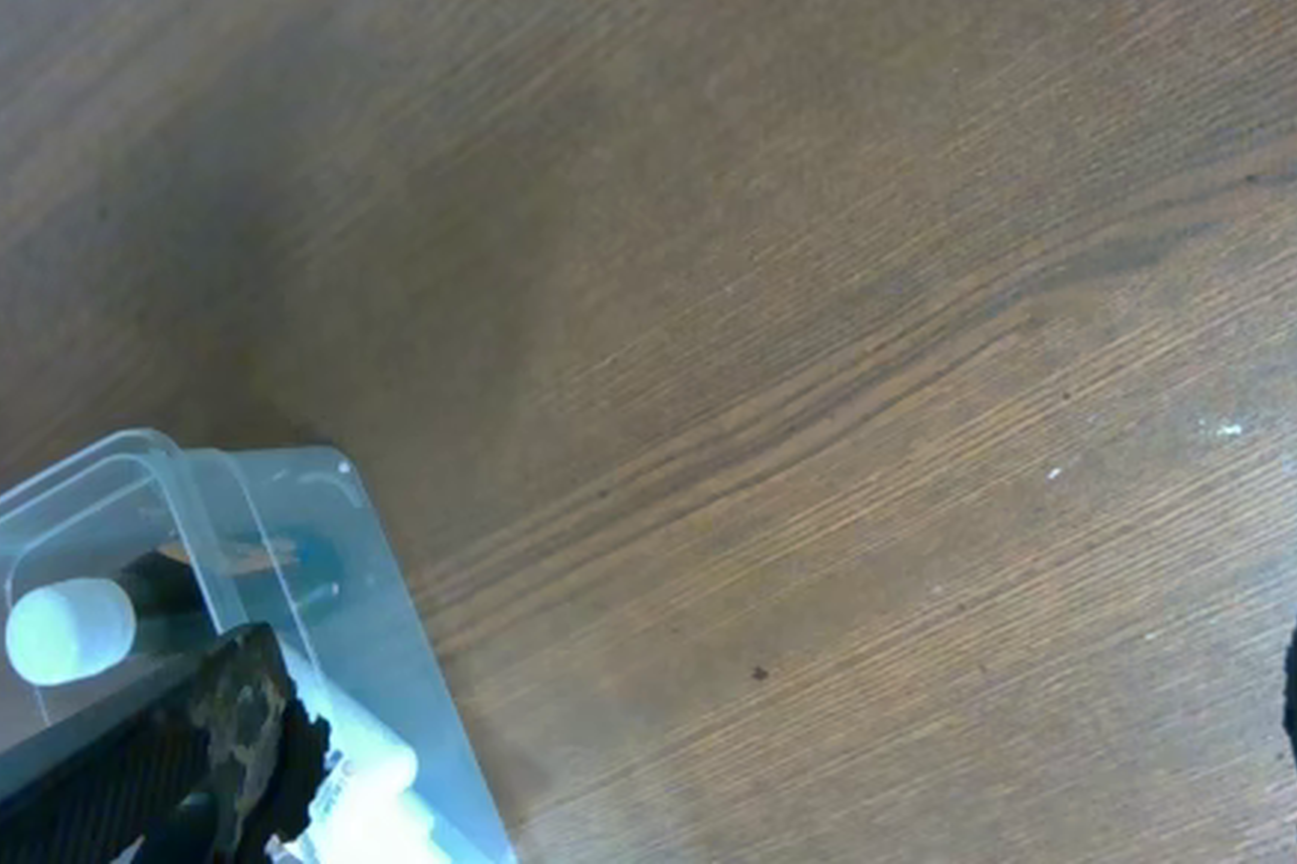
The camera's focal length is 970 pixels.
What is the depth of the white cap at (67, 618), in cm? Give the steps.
Actual size ≈ 3.0 cm
Opposite edges: (58, 582), (82, 677)
Size in pixels = sqrt((82 - 58)^2 + (677 - 582)^2) = 98 px
Distance from the camera = focal length * actual size / size in pixels = 970 * 3.0 / 98 = 29.7 cm
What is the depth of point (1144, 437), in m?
0.317
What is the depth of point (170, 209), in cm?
42.8
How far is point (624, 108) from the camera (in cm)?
36.9
